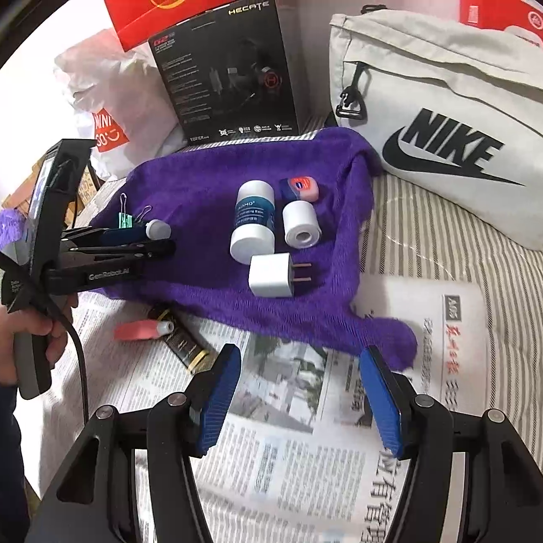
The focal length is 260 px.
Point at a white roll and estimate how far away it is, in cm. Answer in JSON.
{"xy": [301, 225], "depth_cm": 19.5}
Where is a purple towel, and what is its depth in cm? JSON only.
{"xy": [190, 189], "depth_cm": 29.8}
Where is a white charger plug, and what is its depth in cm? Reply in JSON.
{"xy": [271, 272], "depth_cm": 17.7}
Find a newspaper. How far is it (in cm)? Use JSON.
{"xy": [299, 464], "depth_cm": 13.2}
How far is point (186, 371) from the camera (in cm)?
17.8
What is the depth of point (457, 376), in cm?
14.3
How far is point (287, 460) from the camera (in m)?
0.134
